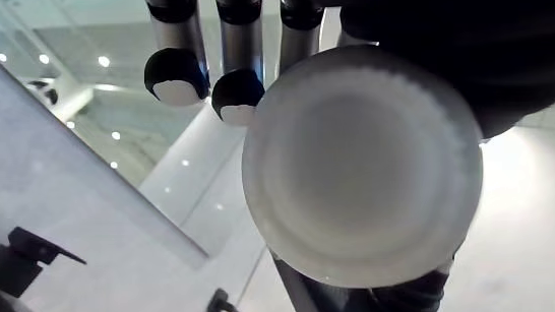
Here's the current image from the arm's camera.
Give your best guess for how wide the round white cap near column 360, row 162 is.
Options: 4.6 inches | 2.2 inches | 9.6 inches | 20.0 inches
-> 2.2 inches
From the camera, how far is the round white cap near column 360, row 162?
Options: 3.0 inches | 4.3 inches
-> 3.0 inches
